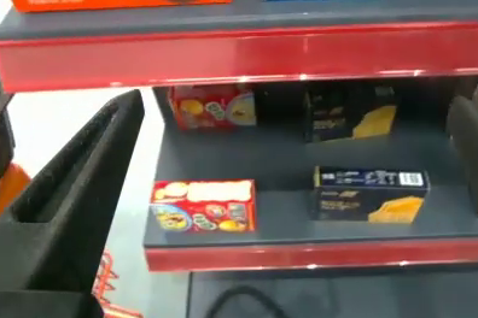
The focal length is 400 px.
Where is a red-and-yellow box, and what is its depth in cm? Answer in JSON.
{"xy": [203, 207], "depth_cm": 57.8}
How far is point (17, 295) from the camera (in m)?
0.065
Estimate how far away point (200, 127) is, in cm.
74.9
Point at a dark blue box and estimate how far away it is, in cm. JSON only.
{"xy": [371, 194], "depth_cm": 58.1}
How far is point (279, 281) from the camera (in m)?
0.956
